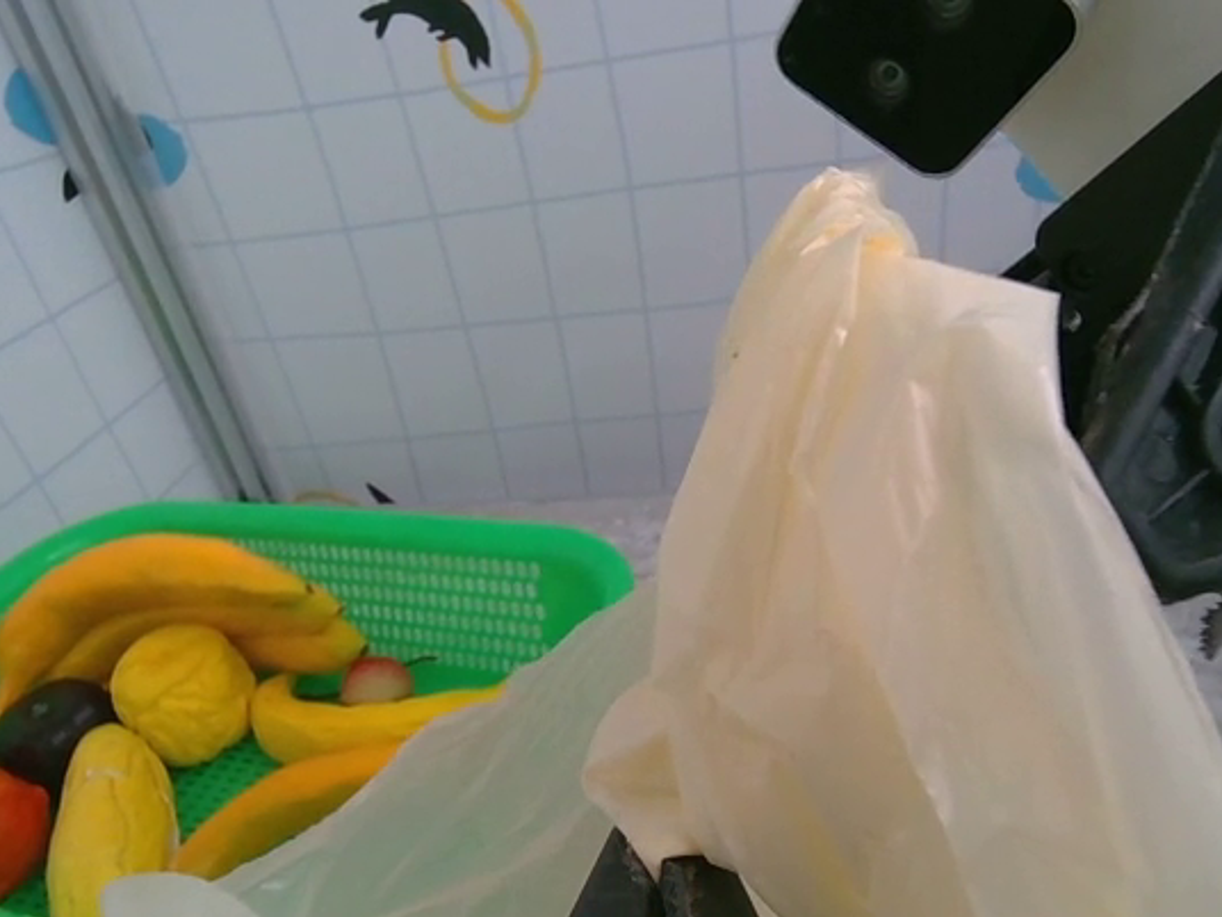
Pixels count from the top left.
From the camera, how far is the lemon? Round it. 18 in
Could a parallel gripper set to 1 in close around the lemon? No
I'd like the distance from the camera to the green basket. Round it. 19 in
